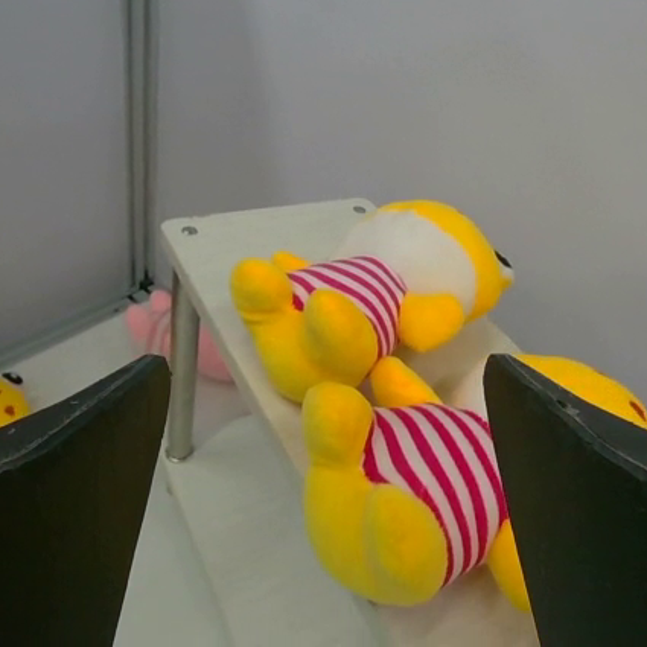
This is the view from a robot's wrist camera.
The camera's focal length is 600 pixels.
Tell me the distance from the viewpoint to the yellow toy @ <413, 273>. Report lengths in cm. Answer in a sentence. I'd estimate 35.9 cm.
How far does the yellow toy @ <413, 273> extend at its longest? Report lengths in cm. Answer in a sentence. It's about 15.9 cm long.
the depth at the metal leg? Report lengths in cm. Answer in a sentence. The metal leg sits about 53.0 cm away.
Let me check the distance from the pink toy @ <149, 323> to the metal leg @ <180, 341>. Report lengths in cm. Tell me briefly. About 28.0 cm apart.
